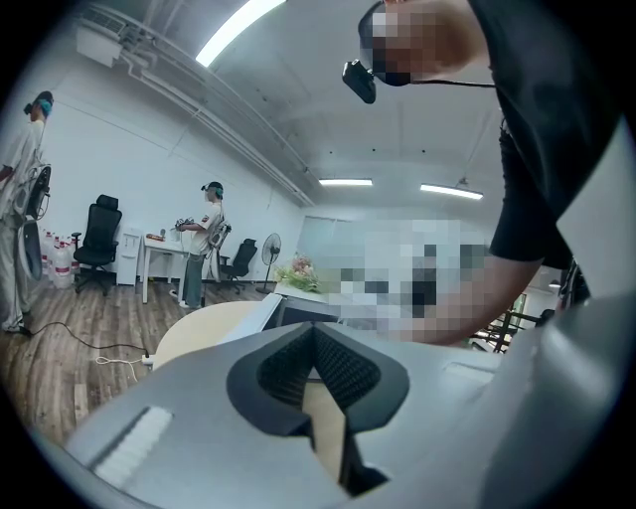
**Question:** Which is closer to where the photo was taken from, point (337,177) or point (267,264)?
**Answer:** Point (267,264).

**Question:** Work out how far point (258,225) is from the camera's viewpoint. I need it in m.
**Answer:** 3.71 m.

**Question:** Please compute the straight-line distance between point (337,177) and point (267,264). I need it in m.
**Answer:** 3.31 m.

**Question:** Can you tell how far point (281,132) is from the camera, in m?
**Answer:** 3.05 m.

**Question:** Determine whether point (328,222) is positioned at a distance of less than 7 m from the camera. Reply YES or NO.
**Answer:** YES.

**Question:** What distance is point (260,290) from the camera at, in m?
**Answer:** 3.45 m.

